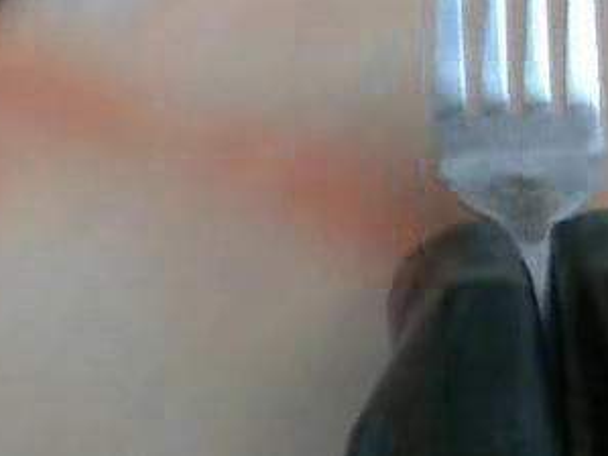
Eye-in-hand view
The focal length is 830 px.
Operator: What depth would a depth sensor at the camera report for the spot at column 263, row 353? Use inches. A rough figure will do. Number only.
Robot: 4
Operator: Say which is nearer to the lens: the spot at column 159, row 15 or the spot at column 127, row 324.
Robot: spot at column 127, row 324
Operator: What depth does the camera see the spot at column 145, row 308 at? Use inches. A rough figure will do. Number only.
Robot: 4
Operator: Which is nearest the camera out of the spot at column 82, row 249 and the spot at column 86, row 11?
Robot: spot at column 82, row 249
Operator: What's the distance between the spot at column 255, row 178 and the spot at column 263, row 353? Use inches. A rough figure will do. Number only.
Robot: 1
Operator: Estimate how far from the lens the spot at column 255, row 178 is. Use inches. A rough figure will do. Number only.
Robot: 5
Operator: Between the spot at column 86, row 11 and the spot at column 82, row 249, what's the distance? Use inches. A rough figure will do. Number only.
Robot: 2
